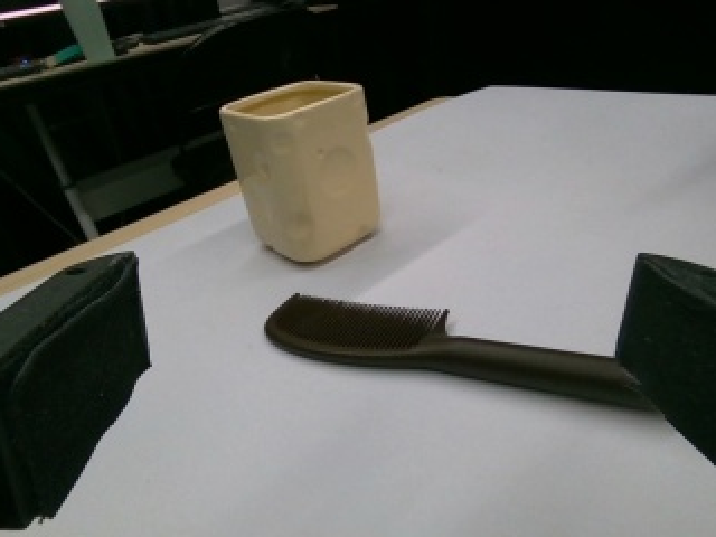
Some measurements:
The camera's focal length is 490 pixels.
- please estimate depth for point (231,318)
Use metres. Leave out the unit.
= 0.309
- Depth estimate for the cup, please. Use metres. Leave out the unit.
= 0.310
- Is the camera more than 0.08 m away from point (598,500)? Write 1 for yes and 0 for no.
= 1
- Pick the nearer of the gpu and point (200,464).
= Not in view.
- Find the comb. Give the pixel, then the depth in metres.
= (408,341), 0.255 m
